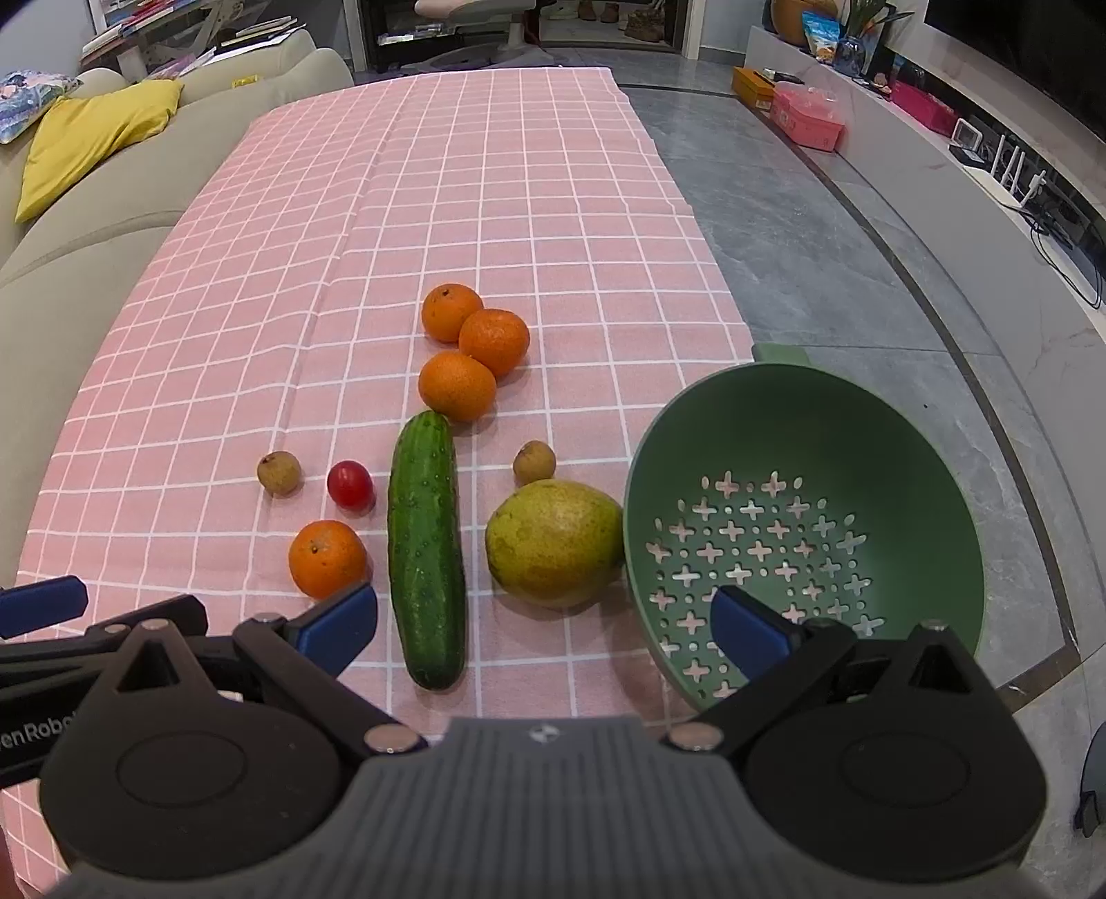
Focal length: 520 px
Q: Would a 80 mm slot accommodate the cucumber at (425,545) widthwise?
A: Yes.
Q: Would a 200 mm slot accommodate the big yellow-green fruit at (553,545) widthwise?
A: Yes.
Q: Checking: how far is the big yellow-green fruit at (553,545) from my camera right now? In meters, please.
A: 0.220 m.
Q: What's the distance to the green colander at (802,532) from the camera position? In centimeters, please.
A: 28.2 cm.
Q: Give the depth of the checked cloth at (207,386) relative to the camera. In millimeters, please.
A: 343 mm.
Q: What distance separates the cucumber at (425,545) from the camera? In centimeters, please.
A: 24.3 cm.
